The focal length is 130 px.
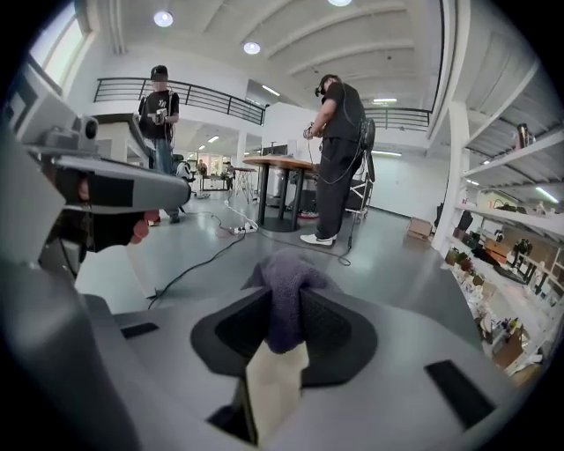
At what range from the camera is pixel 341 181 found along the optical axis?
995 millimetres

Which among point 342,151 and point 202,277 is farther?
point 342,151

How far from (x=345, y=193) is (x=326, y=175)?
21.7cm

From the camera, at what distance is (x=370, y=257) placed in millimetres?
1091

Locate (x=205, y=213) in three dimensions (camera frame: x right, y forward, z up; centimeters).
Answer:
(-112.7, 176.5, 10.9)

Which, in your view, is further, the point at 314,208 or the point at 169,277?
the point at 314,208

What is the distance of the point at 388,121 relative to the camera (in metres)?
3.040

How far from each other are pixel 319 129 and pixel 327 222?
81.3 cm

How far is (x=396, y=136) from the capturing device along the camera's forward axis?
290.3 centimetres

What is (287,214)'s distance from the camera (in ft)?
7.251

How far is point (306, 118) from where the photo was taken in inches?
135.26

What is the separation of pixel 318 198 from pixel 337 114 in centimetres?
71.7

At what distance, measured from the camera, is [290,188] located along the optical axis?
7.162 feet

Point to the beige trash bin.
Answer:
(273, 391)

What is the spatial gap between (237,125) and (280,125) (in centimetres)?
163.8

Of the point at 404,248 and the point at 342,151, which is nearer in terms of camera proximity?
the point at 342,151

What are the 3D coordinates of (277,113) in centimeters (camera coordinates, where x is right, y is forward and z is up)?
(-23.4, 412.9, 401.0)

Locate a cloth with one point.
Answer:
(285, 284)

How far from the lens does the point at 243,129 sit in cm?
439.6
